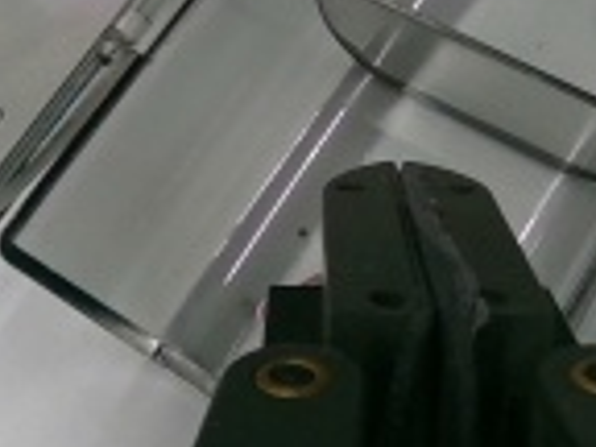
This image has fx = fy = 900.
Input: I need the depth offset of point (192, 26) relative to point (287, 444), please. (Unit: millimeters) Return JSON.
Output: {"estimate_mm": 96}
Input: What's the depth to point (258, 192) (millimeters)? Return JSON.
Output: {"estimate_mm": 154}
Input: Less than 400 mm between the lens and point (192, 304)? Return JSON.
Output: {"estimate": true}
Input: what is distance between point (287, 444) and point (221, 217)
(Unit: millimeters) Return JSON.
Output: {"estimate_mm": 89}
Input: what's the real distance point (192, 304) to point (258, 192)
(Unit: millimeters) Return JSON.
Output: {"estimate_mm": 22}
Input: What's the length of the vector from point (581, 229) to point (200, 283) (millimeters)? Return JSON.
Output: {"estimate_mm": 62}
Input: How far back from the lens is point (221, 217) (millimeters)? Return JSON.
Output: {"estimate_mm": 154}
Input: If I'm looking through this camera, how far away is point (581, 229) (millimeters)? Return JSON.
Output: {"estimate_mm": 140}
